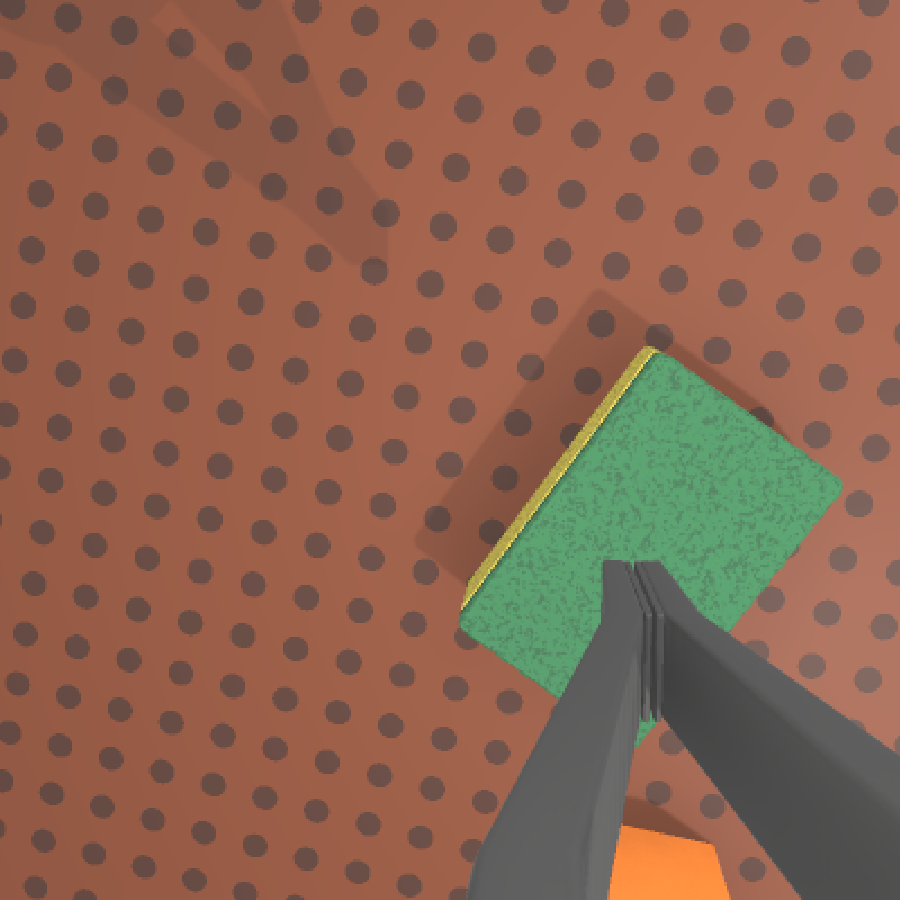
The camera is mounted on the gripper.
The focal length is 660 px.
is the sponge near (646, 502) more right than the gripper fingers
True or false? True
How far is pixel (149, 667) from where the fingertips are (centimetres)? Looks like 21.9cm.
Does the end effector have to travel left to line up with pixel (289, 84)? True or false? True
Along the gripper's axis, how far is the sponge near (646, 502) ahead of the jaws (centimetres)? Something like 8.3cm.
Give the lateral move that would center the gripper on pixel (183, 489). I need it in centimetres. 14.7cm to the left.
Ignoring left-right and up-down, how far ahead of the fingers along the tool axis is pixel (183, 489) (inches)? 4.7in along the approach axis.
